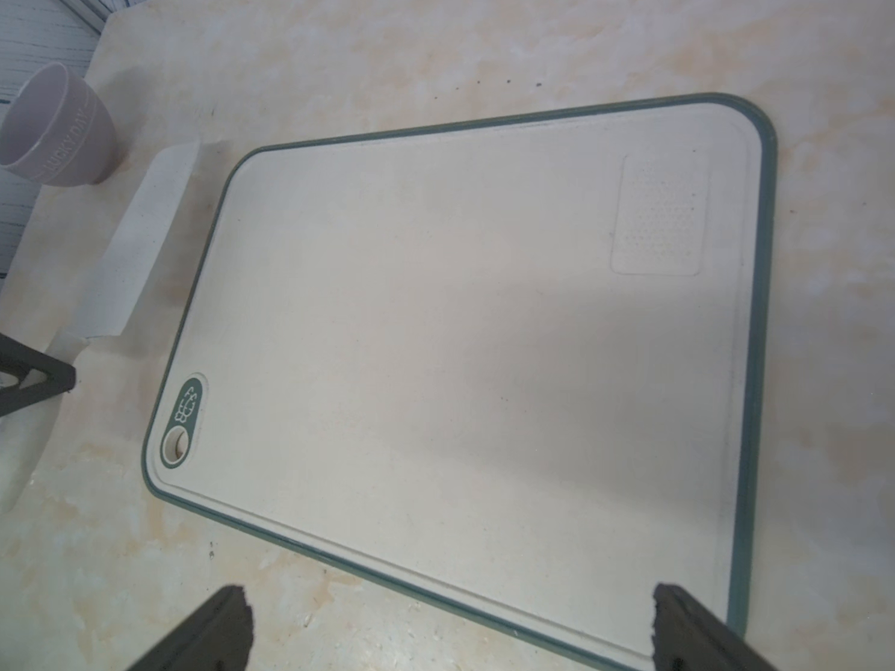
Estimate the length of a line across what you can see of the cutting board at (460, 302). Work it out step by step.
Actual size ≈ 28.6 cm
Edges: (440, 605), (472, 122)
Size in the image = √((472 - 440)² + (605 - 122)²) = 484 px
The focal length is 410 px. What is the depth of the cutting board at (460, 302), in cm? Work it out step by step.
Distance from the camera = focal length × actual size / size in the image = 410 × 28.6 / 484 = 24.2 cm
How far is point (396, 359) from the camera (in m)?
0.260
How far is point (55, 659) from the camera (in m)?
0.307
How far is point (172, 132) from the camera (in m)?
0.420
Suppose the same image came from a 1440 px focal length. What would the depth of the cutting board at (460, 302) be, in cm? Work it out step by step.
Distance from the camera = focal length × actual size / size in the image = 1440 × 28.6 / 484 = 85.1 cm
